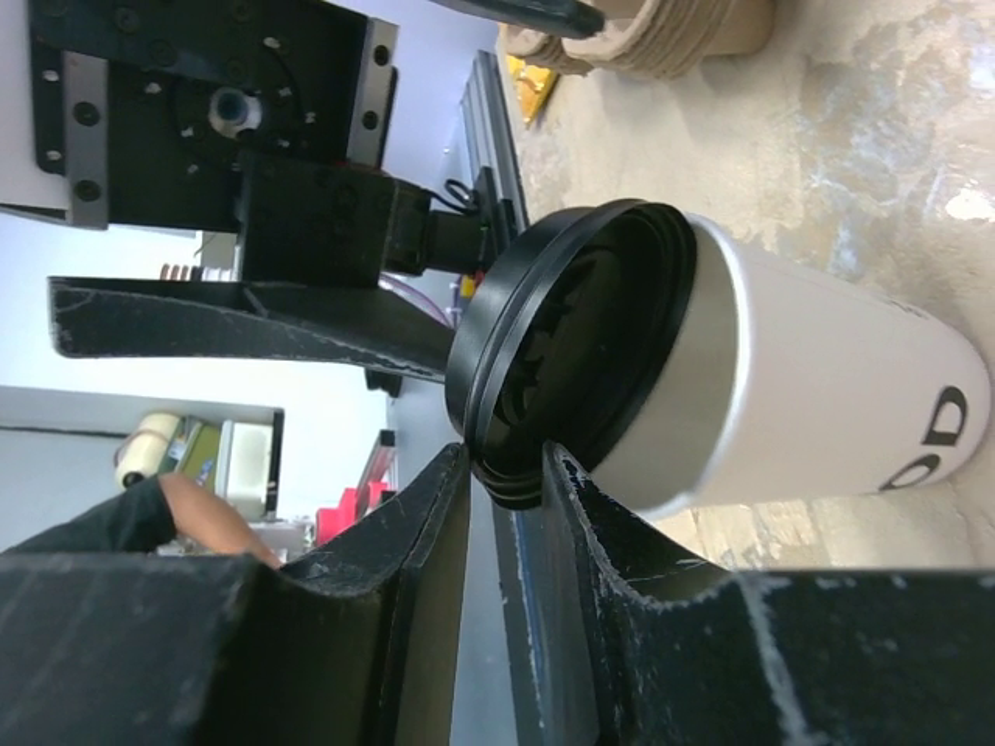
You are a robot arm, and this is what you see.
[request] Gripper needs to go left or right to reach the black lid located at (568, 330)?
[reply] right
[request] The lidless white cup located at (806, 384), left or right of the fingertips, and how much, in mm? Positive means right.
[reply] 71
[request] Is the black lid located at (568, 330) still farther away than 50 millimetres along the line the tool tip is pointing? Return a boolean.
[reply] False
